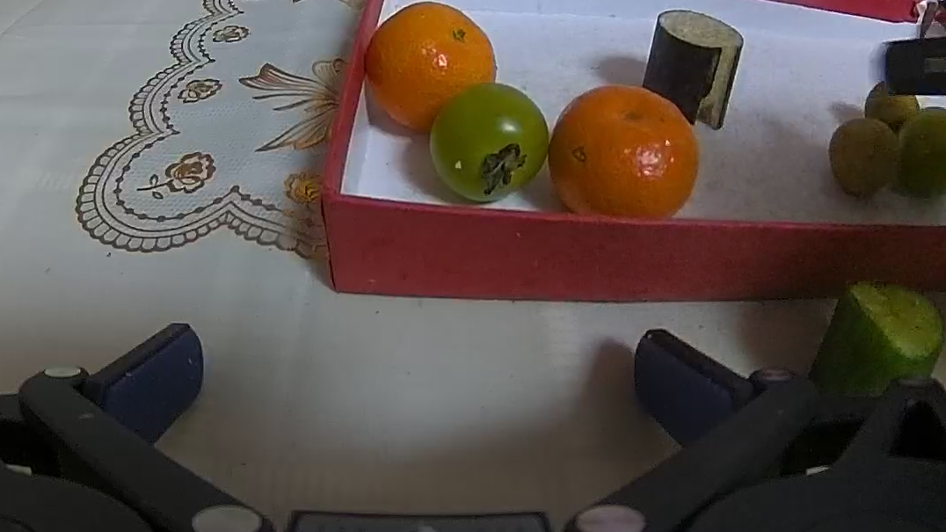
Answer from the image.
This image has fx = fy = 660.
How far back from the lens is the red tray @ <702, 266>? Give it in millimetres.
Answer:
I'd say 155 mm.
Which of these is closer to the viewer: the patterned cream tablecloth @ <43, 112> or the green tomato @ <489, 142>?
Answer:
The green tomato, I think.
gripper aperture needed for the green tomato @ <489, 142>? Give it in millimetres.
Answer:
My estimate is 34 mm.
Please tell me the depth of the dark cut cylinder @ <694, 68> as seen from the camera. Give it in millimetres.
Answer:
216 mm, roughly.
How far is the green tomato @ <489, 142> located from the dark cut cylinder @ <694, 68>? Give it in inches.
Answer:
Around 3.6 in, point to point.
